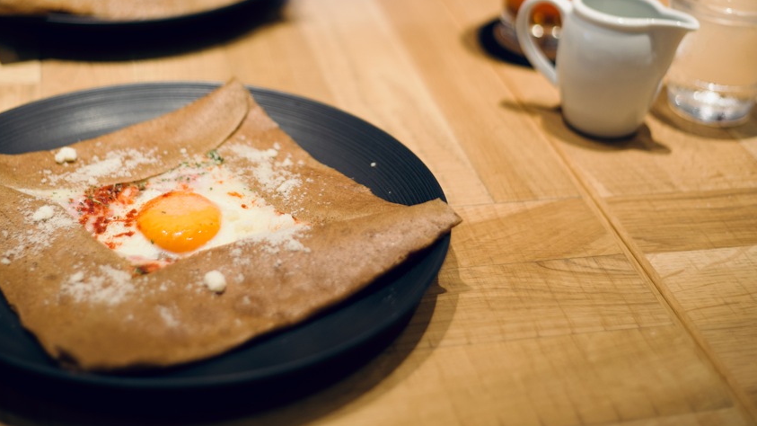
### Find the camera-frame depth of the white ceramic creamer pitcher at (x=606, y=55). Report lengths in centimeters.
About 66.8 centimeters from the camera.

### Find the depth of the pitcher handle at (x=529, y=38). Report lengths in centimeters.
About 72.9 centimeters from the camera.

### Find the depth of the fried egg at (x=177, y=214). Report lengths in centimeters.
About 58.7 centimeters from the camera.

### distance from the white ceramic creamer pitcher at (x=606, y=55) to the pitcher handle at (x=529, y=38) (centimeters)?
The distance is about 7.0 centimeters.

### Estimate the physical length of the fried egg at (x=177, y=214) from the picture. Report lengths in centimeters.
Around 10.7 centimeters long.

